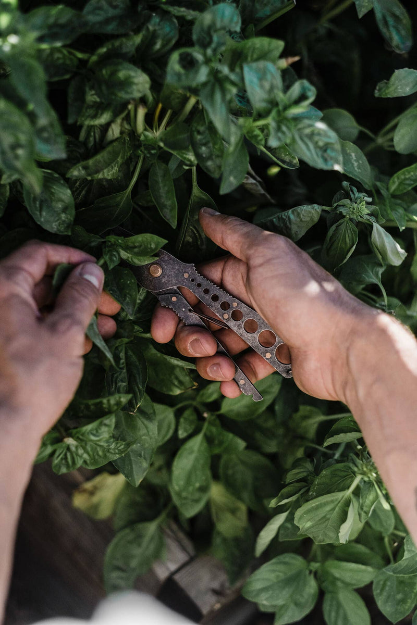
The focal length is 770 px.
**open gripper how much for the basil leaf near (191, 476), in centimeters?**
3.2 cm

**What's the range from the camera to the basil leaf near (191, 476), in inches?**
24.1 in

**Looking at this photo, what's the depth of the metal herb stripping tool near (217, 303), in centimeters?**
53.5 cm

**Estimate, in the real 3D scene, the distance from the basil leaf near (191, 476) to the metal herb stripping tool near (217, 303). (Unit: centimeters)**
15.9 cm

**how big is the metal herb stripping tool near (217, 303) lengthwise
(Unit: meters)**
0.159 m

